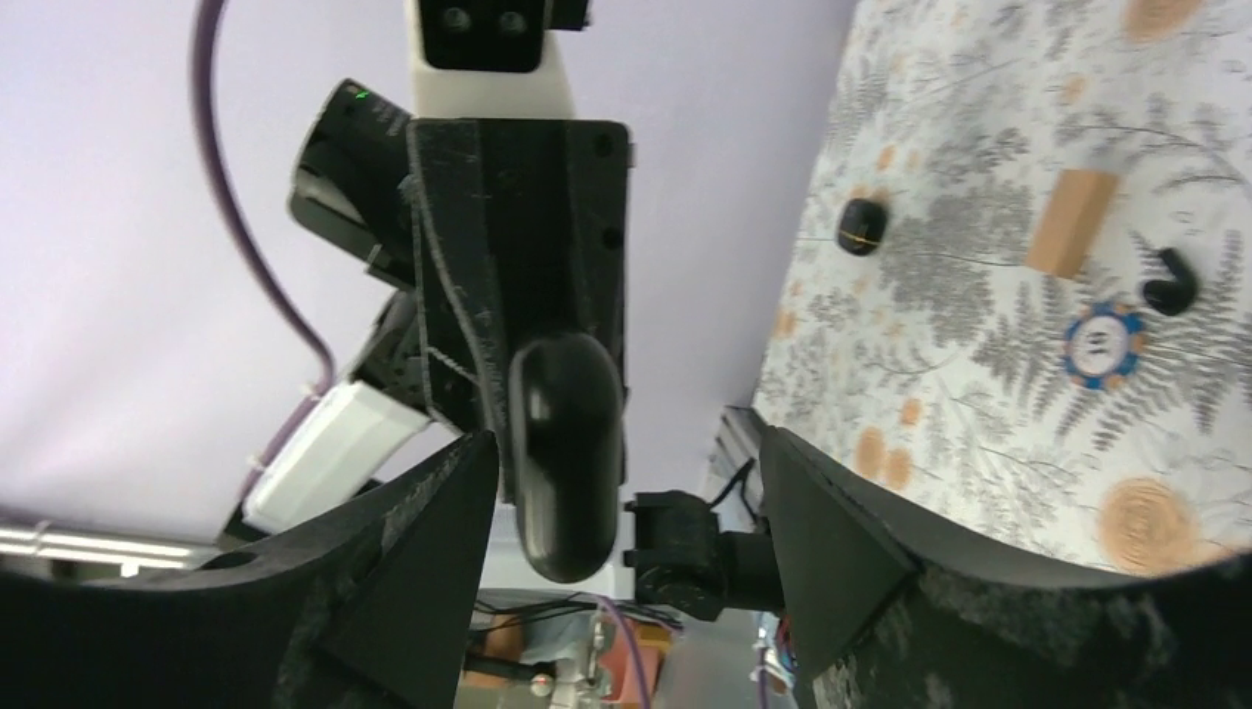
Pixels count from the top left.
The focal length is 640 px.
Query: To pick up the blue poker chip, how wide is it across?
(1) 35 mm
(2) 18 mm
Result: (1)
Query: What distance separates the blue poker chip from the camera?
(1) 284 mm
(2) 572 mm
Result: (1)
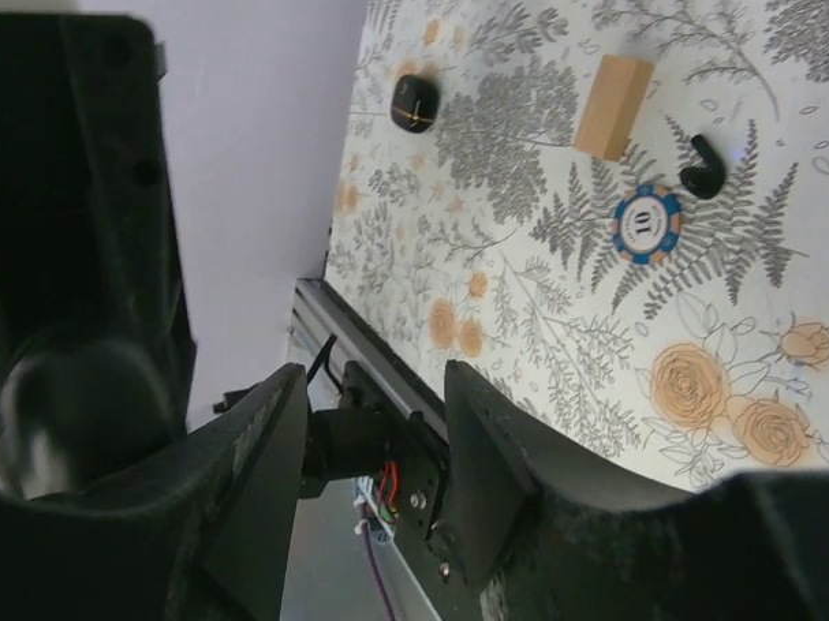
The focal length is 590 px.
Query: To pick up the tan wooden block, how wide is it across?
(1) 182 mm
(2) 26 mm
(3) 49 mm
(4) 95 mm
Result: (2)
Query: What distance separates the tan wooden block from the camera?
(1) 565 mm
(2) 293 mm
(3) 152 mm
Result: (2)
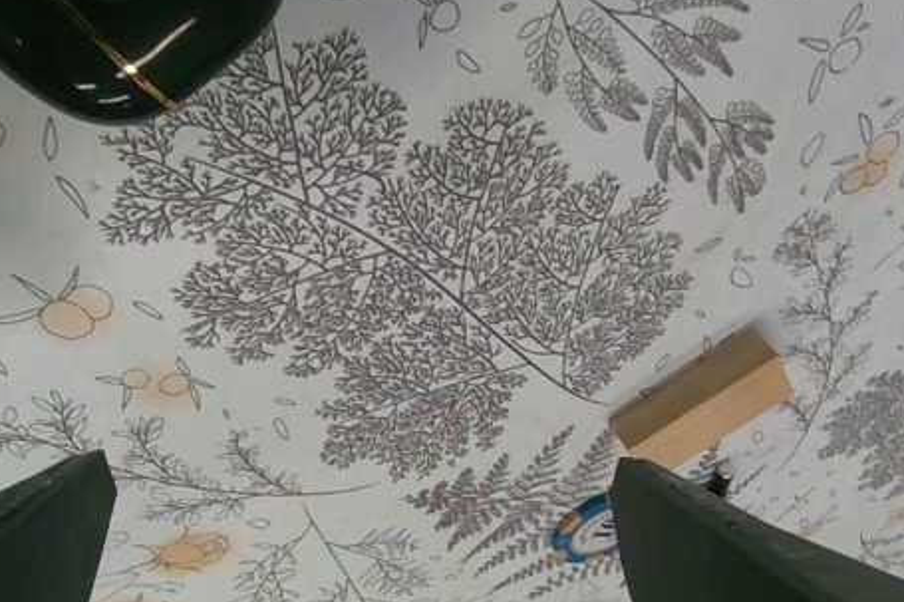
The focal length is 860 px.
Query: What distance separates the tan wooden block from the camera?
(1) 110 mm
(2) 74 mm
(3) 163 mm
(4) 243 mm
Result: (4)
